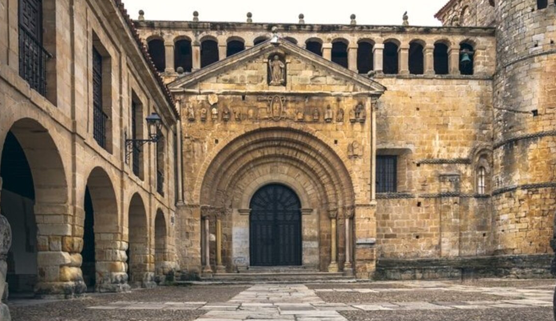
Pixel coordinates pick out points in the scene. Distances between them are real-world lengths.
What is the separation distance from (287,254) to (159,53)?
34.6 ft

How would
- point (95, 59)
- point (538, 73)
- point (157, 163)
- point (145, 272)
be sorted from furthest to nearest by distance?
1. point (538, 73)
2. point (157, 163)
3. point (145, 272)
4. point (95, 59)

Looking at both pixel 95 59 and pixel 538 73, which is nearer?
pixel 95 59

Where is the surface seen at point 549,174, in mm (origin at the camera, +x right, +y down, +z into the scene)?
(10708, 556, 22432)

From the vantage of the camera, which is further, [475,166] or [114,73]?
[475,166]

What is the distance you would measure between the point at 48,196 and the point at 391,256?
711 inches

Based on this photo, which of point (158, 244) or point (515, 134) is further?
point (515, 134)

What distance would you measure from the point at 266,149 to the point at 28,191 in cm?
1116

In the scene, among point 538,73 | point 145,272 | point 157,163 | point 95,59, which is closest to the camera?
point 95,59

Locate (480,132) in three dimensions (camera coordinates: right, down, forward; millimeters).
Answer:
(8979, -1255, 25167)

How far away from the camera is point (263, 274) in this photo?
21.5m

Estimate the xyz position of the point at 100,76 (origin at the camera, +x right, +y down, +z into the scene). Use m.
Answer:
(-3.98, -1.88, 12.58)

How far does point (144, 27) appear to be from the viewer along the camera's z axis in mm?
24008

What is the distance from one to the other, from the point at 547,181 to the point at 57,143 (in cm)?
1966

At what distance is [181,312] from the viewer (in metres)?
8.25

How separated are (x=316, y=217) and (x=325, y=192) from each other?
1.19m

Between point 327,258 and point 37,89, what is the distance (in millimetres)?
16965

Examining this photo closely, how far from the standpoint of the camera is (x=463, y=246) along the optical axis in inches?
973

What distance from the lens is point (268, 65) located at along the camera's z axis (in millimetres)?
22484

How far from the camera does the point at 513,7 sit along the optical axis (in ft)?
77.9

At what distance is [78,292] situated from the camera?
30.7ft

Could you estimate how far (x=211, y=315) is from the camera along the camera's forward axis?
771 cm

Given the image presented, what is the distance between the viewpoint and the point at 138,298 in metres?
11.0
